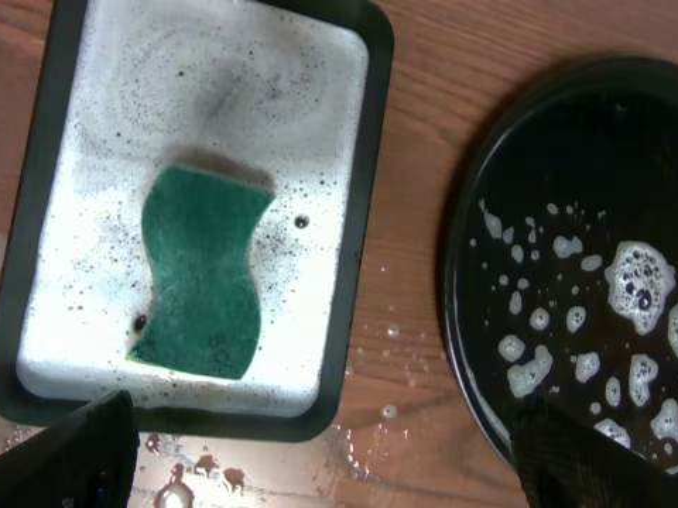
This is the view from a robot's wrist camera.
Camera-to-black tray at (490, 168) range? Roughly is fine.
Looking through the camera, the black tray at (490, 168) is about 338 mm away.
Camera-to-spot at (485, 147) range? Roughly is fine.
Looking through the camera, the spot at (485, 147) is about 333 mm away.
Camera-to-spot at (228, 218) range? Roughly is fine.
Looking through the camera, the spot at (228, 218) is about 260 mm away.
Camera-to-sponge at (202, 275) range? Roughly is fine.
Looking through the camera, the sponge at (202, 275) is about 255 mm away.
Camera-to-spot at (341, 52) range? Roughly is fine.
Looking through the camera, the spot at (341, 52) is about 304 mm away.
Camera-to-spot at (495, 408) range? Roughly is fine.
Looking through the camera, the spot at (495, 408) is about 341 mm away.
